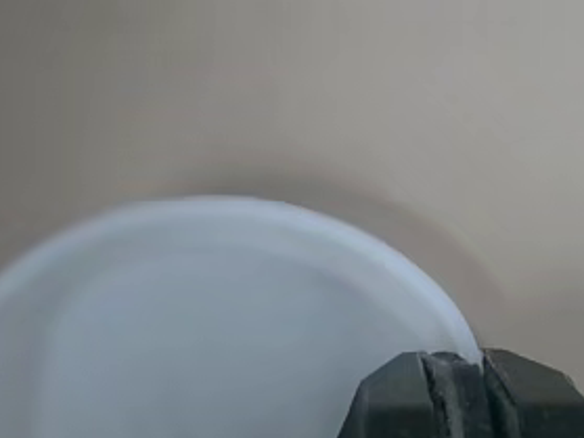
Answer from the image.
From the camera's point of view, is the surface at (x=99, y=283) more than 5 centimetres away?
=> yes
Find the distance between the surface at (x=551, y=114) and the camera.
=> 11 centimetres
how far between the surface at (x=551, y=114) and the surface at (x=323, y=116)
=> 3 centimetres
